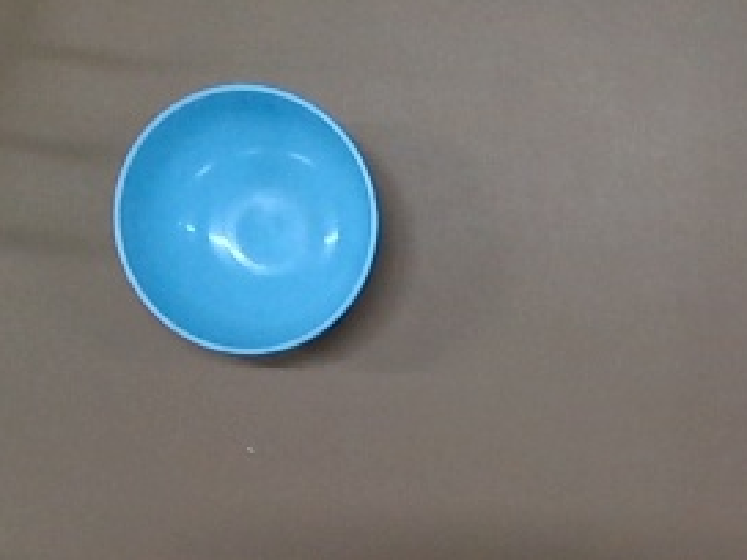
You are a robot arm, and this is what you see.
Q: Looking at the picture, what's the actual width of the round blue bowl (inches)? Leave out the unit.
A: 5.2
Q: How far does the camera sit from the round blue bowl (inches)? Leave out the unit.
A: 22.5
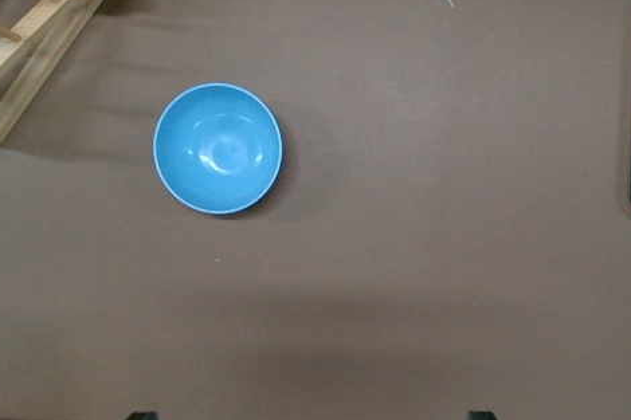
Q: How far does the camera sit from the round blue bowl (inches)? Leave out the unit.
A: 22.6
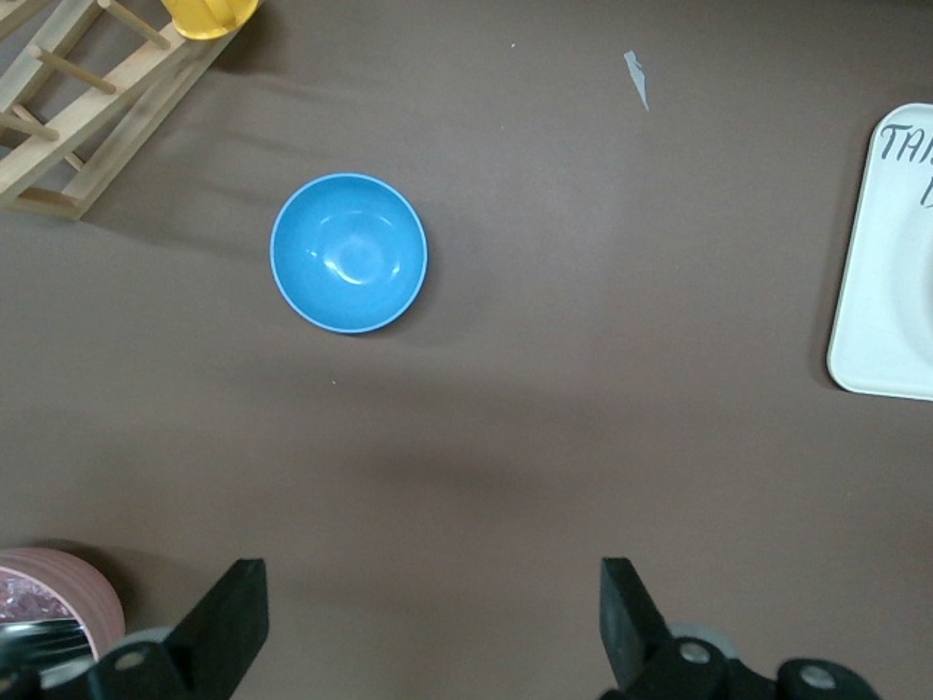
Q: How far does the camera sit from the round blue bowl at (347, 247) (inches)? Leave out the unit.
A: 20.4
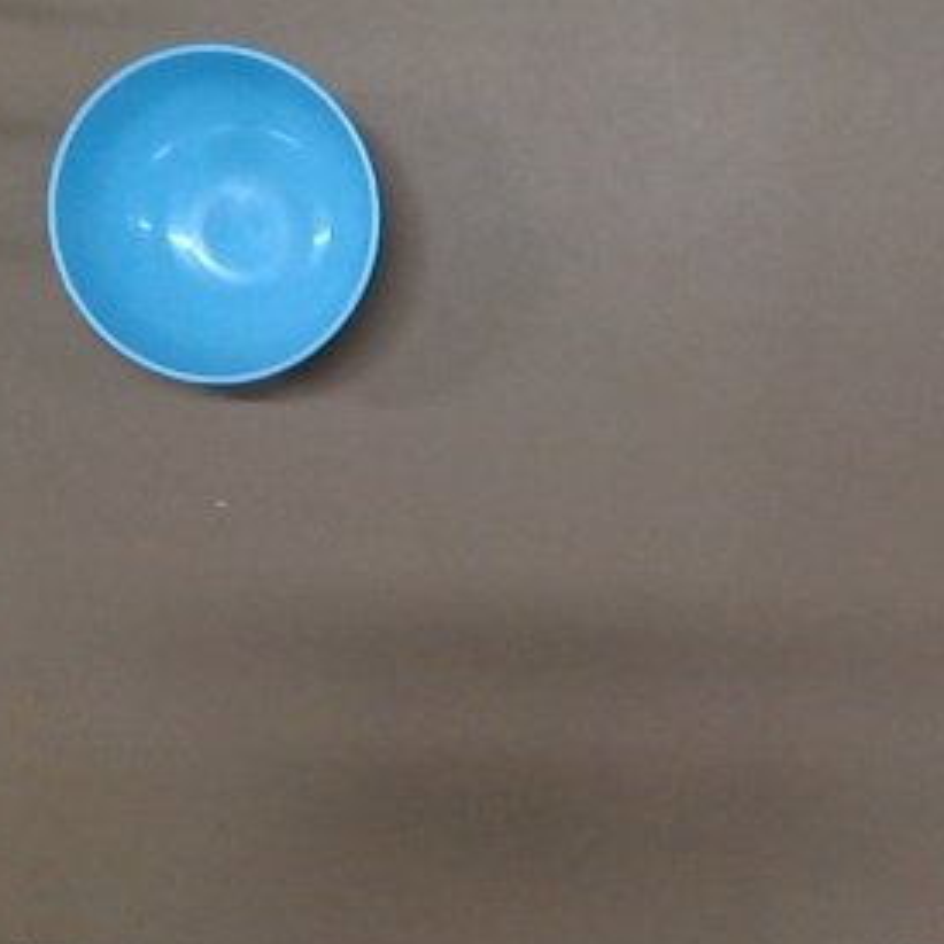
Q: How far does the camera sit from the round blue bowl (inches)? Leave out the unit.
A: 22.4
